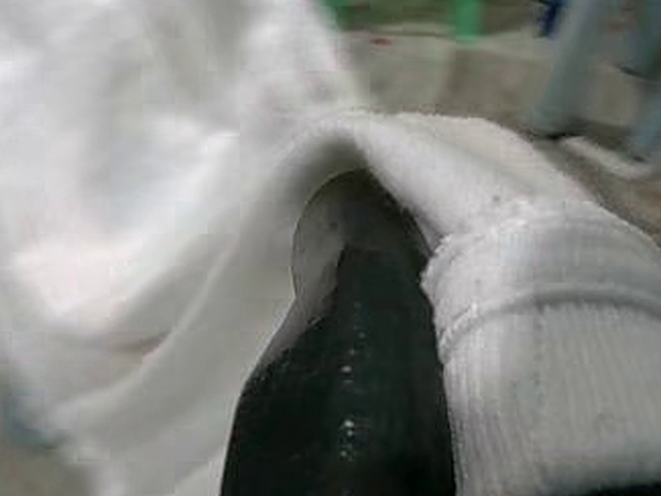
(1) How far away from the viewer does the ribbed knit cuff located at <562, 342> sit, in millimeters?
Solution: 59 millimeters
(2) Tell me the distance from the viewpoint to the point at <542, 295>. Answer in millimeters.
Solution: 61 millimeters
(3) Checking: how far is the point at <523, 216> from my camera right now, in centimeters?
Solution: 7 centimeters
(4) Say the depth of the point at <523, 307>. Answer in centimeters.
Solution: 6 centimeters
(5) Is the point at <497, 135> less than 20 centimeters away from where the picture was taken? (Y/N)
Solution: Y
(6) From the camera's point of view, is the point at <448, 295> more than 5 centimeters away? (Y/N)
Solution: Y
